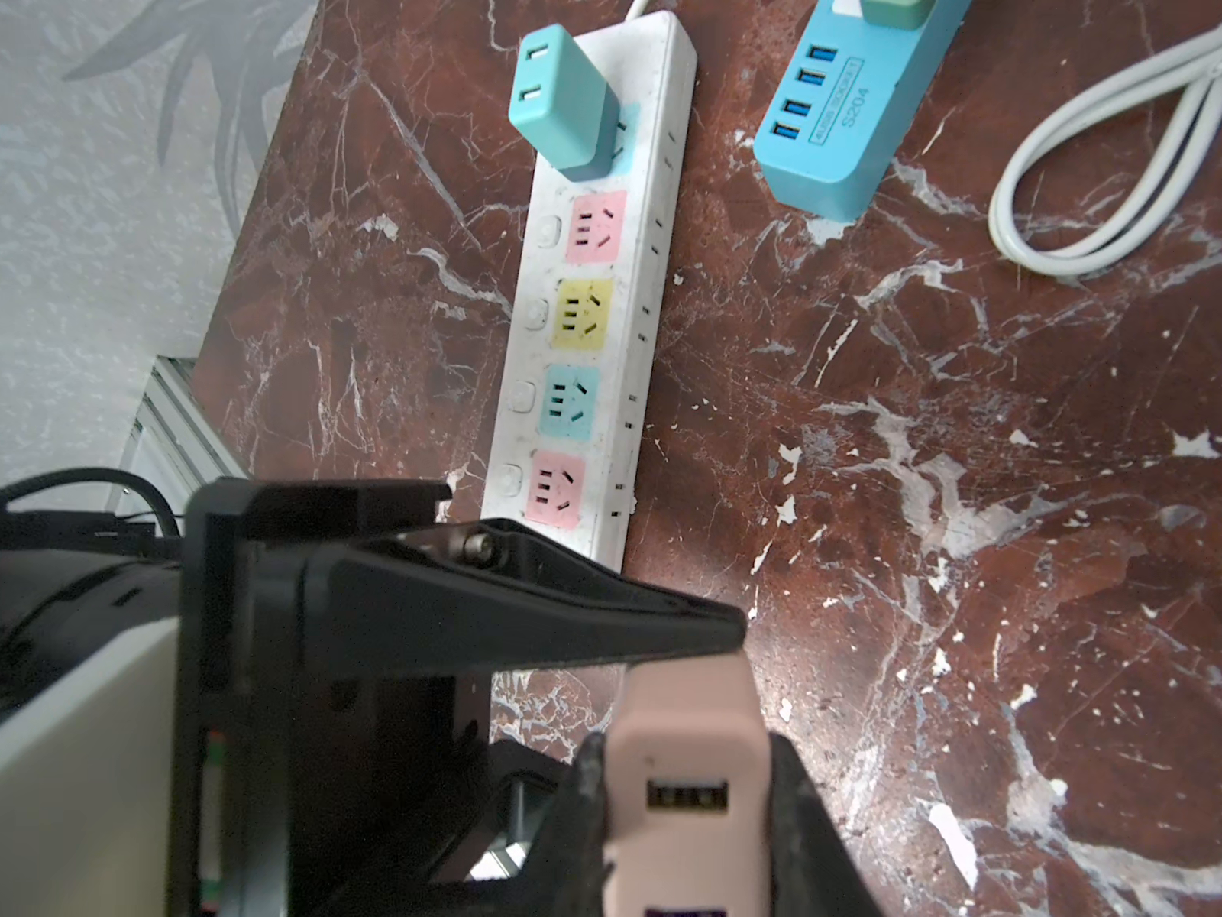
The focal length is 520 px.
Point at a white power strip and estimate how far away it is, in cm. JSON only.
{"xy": [593, 319], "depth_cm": 26.0}
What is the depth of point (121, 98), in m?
0.470
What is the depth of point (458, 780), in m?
0.138
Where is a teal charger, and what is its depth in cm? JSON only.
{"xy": [563, 105], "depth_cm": 22.9}
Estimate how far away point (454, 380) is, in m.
0.347
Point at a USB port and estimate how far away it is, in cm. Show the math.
Location: (689, 792)
Opposite edges: (647, 796), (728, 797)
Span in the image = sqrt((728 - 647)^2 + (797 - 796)^2) = 81 px
Physical span ≈ 1.2 cm
Depth = focal length * physical span / span in the image = 520 * 1.2 / 81 = 7.7 cm
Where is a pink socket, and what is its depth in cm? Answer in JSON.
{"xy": [555, 487], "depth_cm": 26.1}
